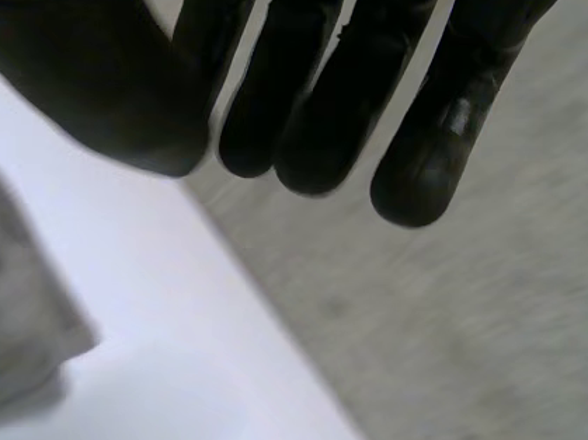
Looking at this photo, would you say the point at (420, 262) is nearer to the camera than the point at (100, 245)? Format: JSON
=> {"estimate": false}
what is distance of the point at (364, 184) to the camera
Give it in inches. Format: JSON
=> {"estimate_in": 25.9}
how far between the point at (100, 245) and the point at (316, 230)
Give it in inches. Format: JSON
=> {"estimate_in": 10.4}
